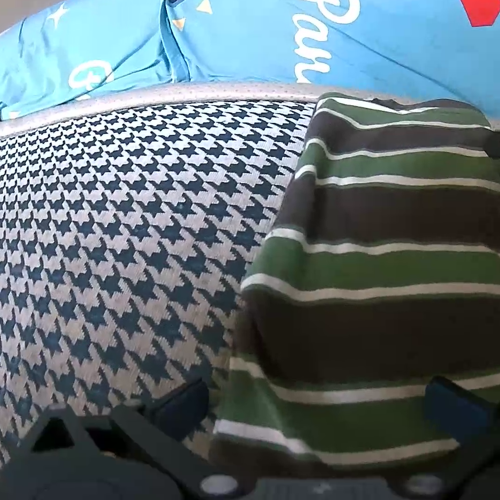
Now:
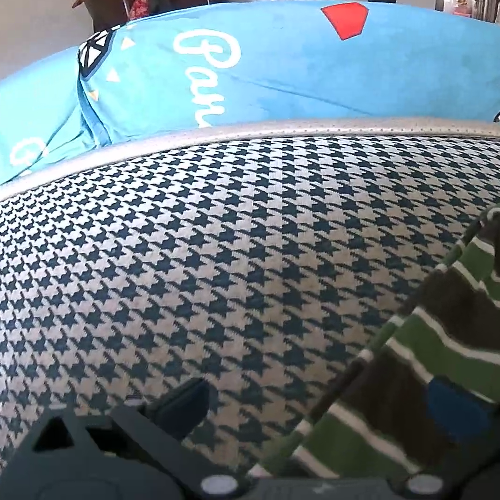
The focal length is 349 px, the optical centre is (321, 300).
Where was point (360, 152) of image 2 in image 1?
hidden
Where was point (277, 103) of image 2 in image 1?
[390, 74]
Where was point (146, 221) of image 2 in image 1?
[229, 177]
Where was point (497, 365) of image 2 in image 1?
out of view
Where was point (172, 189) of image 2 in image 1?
[264, 145]
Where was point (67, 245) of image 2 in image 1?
[124, 187]
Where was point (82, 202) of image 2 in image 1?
[147, 139]
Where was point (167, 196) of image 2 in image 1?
[257, 152]
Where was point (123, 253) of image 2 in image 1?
[195, 210]
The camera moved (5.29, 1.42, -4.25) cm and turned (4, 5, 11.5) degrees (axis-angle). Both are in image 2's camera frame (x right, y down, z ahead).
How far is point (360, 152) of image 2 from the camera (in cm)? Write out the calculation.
In image 1: hidden, so can't triangulate
Depth ≈ 34.6 cm
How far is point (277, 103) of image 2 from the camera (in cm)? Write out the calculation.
In image 1: (390, 74)
Lens distortion: too large to triangulate
Depth ≈ 37.7 cm
